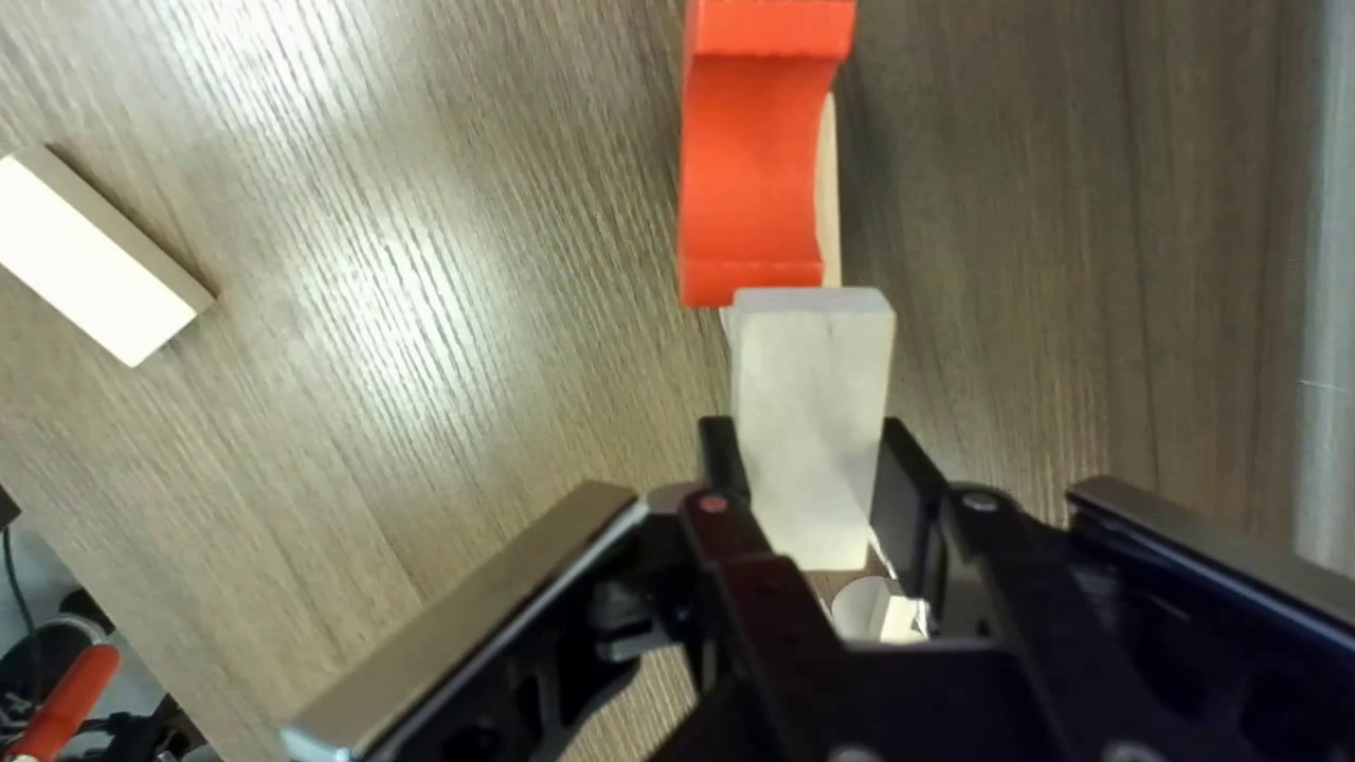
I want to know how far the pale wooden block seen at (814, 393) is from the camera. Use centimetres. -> 15.4
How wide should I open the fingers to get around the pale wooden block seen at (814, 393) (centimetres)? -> 2.9
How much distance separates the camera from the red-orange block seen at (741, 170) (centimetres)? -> 16.7
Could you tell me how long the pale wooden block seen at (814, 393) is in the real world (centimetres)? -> 6.0
